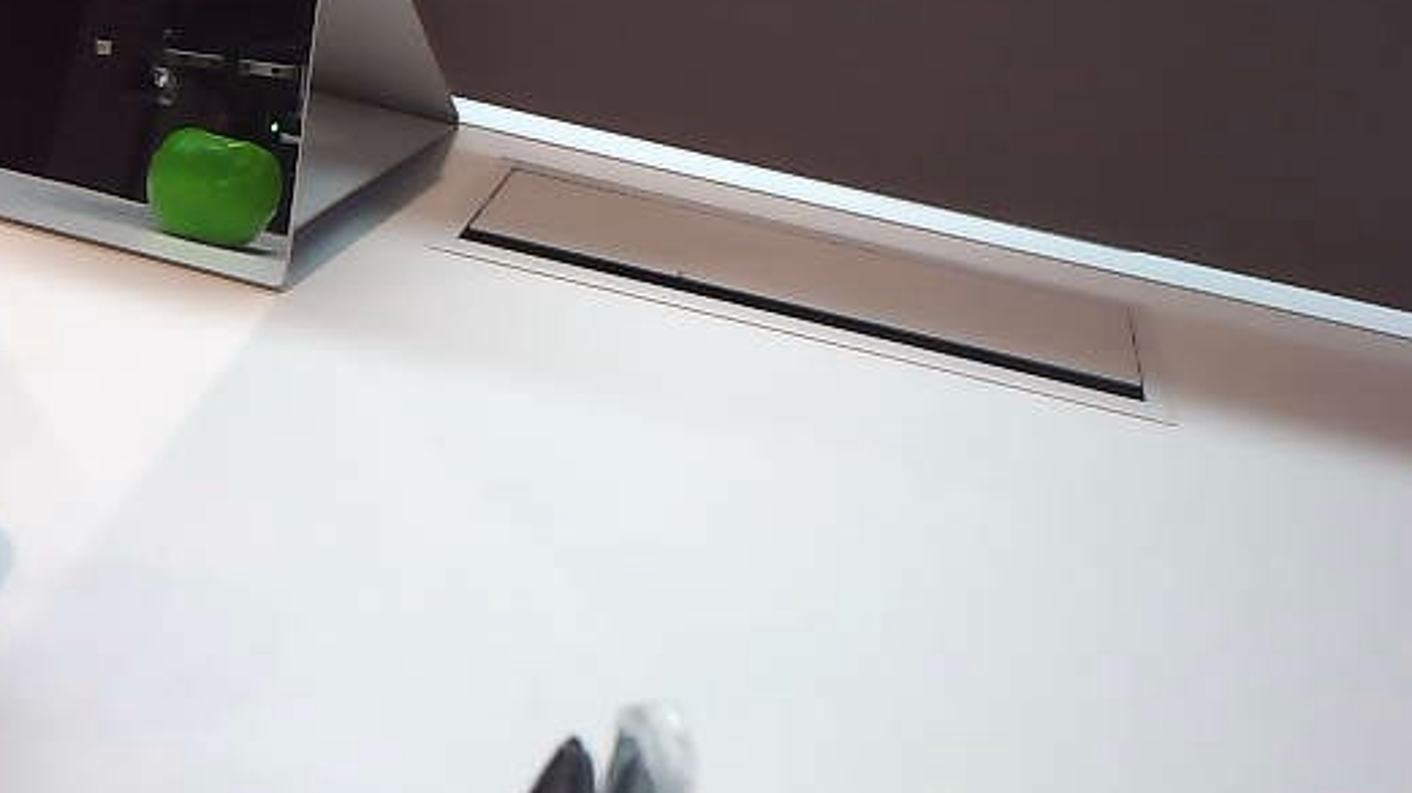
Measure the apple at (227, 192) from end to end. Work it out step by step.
Real span ≈ 6.5 cm
Edges: (148, 171), (279, 206)
Span in pixels = sqrt((279 - 148)^2 + (206 - 171)^2) = 136 px
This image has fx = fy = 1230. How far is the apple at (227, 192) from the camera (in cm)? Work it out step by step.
Distance = focal length * real span / span in pixels = 1230 * 6.5 / 136 = 58.8 cm
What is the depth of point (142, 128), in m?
0.587
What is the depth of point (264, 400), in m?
0.526
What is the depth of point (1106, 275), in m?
0.753
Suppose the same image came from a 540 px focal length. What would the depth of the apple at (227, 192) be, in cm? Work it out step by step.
Distance = focal length * real span / span in pixels = 540 * 6.5 / 136 = 25.8 cm
